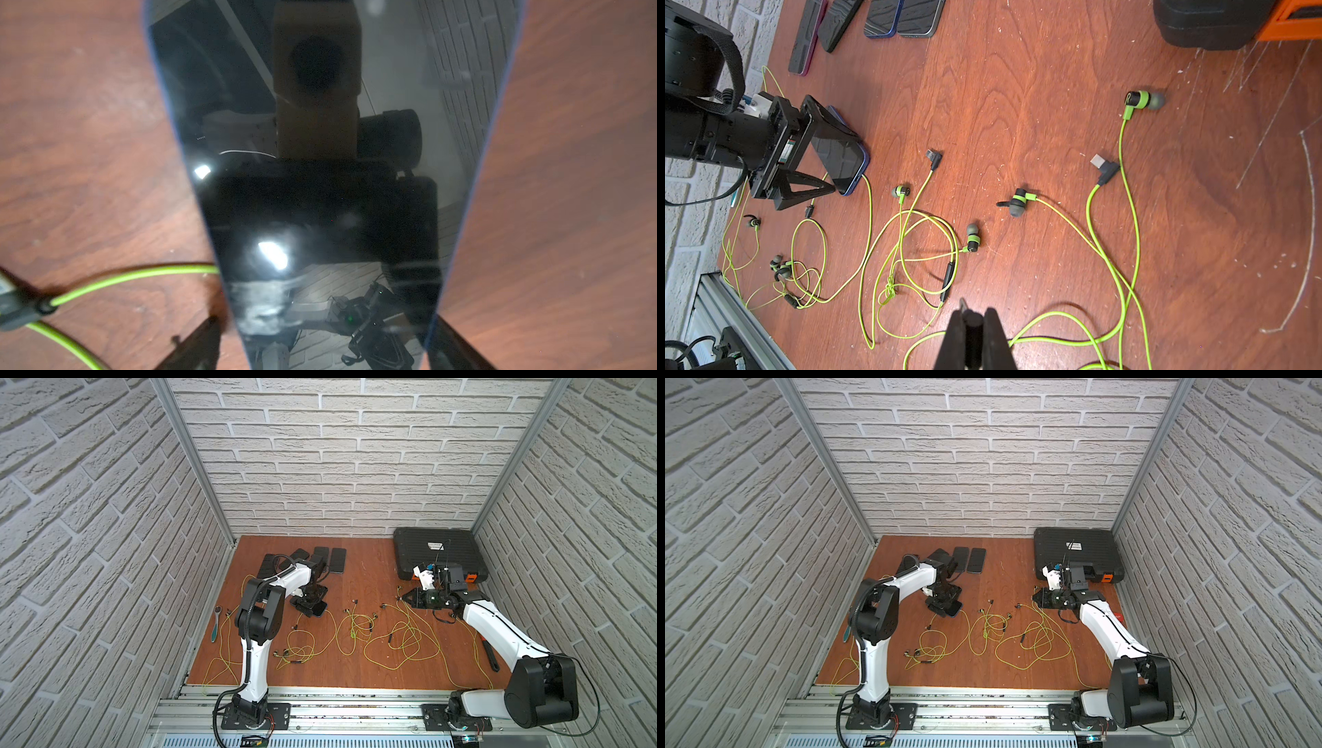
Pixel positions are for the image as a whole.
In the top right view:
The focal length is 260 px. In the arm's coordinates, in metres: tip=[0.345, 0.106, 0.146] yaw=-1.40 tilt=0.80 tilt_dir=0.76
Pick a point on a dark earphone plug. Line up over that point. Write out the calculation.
Dark earphone plug: pixel (973, 335)
Going straight down, the gripper lands at: (977, 325)
Offset right in the image ≈ 0.007 m
Offset up in the image ≈ 0.003 m
Image right, in the arm's axes = (cos(yaw), sin(yaw)) = (cos(-1.40), sin(-1.40)) = (0.170, -0.985)
Image up, in the arm's axes = (-sin(yaw), cos(yaw)) = (0.985, 0.170)
Move = offset right · image right + offset up · image up = 0.007 · (0.170, -0.985) + 0.003 · (0.985, 0.170) = (0.004, -0.006) m
Target = tip + move = (0.345, 0.106) + (0.004, -0.006) = (0.349, 0.100) m
Length of the move = √(0.004² + (-0.006)²) = 0.007 m
Lined up already (within 0.02 m)? 0.007 < 0.02, so yes
